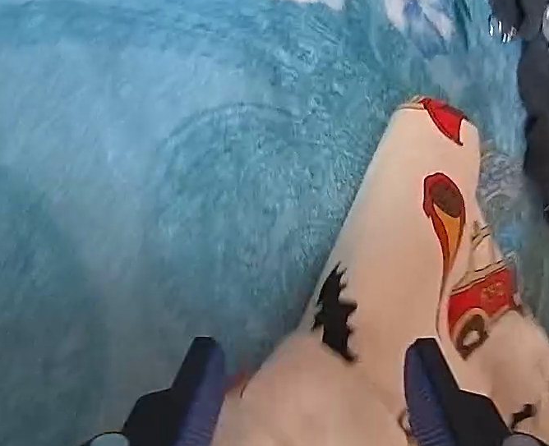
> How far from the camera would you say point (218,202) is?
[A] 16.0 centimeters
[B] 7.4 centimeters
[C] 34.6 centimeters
A
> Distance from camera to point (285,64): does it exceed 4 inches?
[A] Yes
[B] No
A
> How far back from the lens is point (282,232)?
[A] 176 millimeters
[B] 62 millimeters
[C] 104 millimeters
A
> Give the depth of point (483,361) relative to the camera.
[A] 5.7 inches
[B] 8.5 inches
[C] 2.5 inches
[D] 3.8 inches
B
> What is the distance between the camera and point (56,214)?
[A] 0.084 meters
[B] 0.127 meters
B
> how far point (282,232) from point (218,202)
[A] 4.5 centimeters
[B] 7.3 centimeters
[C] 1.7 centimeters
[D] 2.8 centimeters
D
